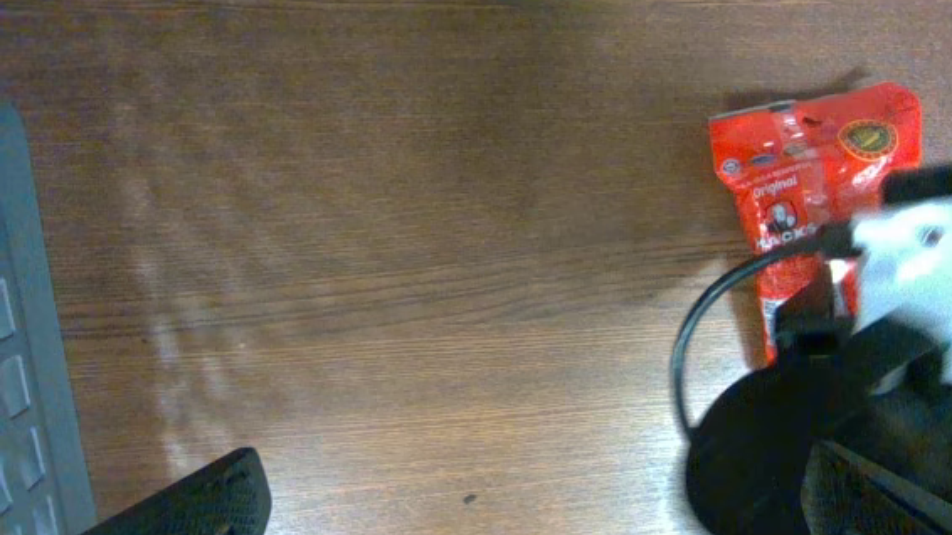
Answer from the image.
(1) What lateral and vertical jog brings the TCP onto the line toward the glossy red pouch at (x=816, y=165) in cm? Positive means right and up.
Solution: [14.3, 0.3]
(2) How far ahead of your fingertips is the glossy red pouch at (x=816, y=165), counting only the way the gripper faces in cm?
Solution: 20.8
